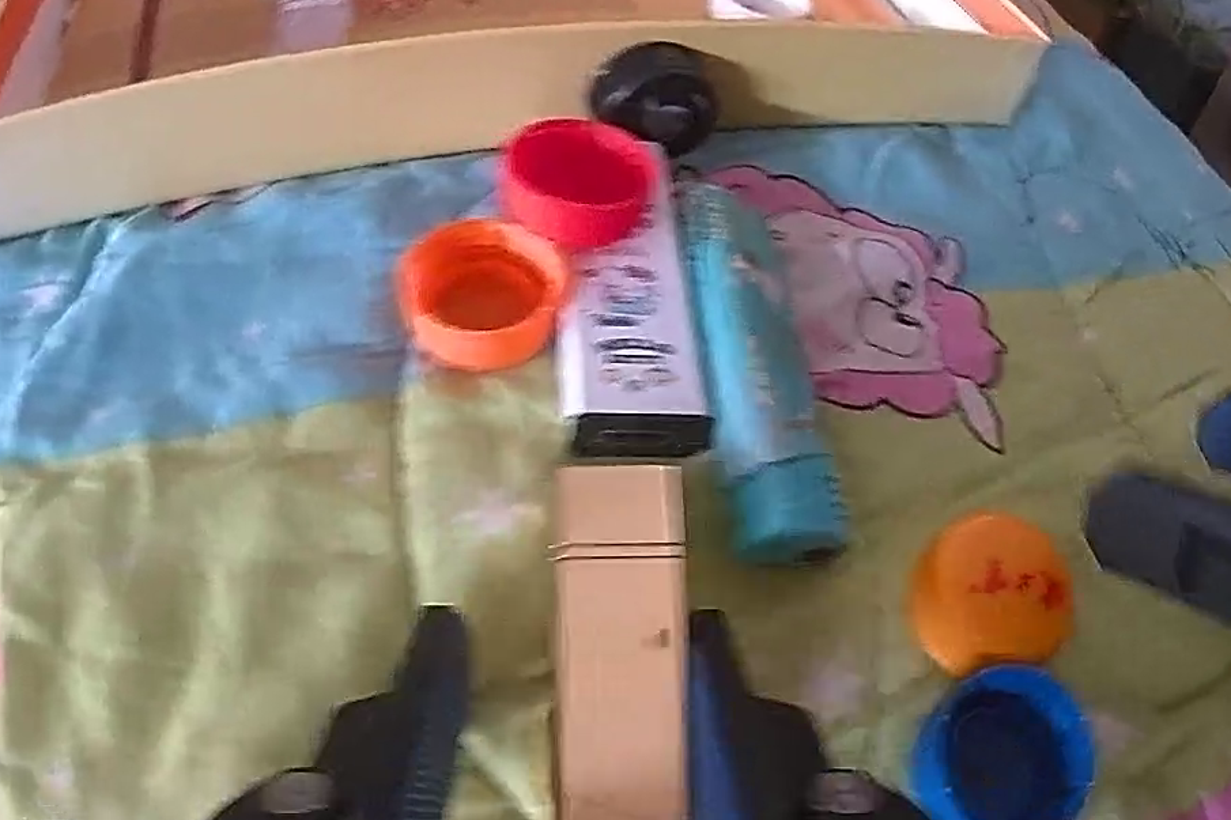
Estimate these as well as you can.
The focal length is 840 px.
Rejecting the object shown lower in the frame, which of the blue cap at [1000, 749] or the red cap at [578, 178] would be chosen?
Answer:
the red cap
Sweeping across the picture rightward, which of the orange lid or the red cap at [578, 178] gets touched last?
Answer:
the orange lid
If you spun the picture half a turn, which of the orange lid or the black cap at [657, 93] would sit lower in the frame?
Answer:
the black cap
